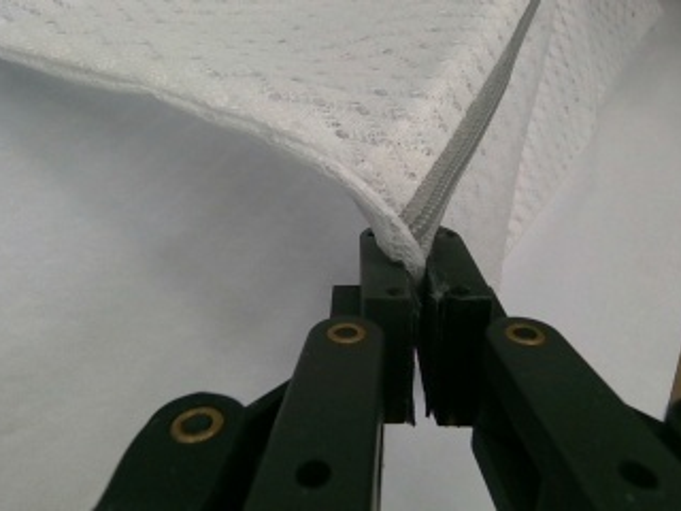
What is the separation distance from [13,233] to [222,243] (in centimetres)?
4.7

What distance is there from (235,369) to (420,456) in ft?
0.19

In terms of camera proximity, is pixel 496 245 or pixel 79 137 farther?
pixel 496 245

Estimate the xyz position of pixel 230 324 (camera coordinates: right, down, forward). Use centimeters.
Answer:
(-2.8, 1.8, 12.0)

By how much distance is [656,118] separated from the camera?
0.22 m

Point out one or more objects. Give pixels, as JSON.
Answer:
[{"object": "mesh", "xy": [281, 73]}, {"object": "zipper", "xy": [462, 150]}]

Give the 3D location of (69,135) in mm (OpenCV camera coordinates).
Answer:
(-69, -31, 119)

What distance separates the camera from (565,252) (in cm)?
17.3

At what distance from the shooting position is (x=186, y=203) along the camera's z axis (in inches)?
4.91

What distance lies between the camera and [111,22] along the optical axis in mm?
114

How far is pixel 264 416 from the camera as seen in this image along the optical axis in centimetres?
6.5

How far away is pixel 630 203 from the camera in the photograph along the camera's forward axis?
0.20m

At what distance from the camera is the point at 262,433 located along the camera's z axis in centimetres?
6.4

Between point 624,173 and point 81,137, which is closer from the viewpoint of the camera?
point 81,137

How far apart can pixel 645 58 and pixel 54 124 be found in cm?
26.9

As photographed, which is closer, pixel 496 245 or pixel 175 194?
pixel 175 194

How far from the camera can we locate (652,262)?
19.0cm
